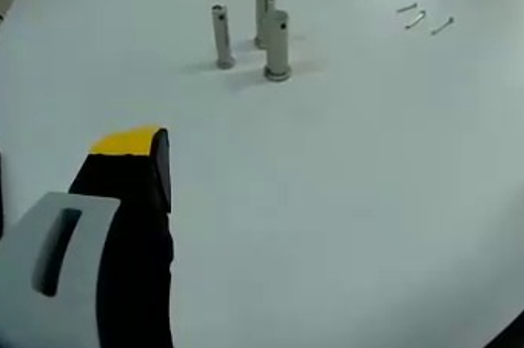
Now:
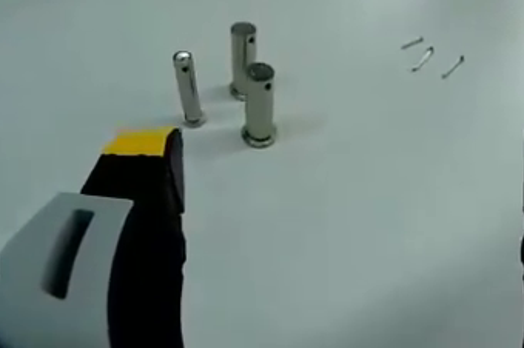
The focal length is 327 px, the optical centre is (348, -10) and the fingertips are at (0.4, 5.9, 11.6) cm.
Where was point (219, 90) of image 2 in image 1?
[245, 43]
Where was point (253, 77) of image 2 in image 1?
[272, 19]
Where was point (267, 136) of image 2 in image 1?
[283, 72]
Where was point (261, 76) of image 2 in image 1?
[278, 17]
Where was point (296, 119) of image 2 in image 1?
[309, 63]
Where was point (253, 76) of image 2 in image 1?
[272, 18]
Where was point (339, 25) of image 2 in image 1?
out of view
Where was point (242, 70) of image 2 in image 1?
[264, 20]
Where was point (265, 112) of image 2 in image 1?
[281, 50]
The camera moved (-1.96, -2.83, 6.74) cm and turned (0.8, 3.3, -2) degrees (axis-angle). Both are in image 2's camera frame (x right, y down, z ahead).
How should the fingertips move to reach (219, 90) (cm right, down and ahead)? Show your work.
In image 1: (245, 43)
Lens distortion: too large to triangulate
Depth by eye ≈ 25.0 cm
Right of the camera ≈ -10.8 cm
Down from the camera ≈ 8.3 cm
Offset = (right, down, depth) - fingertips = (-10.8, 8.3, 25.0) - (0.4, 5.9, 11.6) = (-11.2, 2.4, 13.4) cm
Between the fingers? no
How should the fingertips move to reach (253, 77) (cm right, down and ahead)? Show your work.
In image 1: (272, 19)
Lens distortion: too large to triangulate
Depth by eye ≈ 18.7 cm
Right of the camera ≈ -5.7 cm
Down from the camera ≈ 5.3 cm
Offset = (right, down, depth) - fingertips = (-5.7, 5.3, 18.7) - (0.4, 5.9, 11.6) = (-6.1, -0.6, 7.1) cm
Between the fingers? no
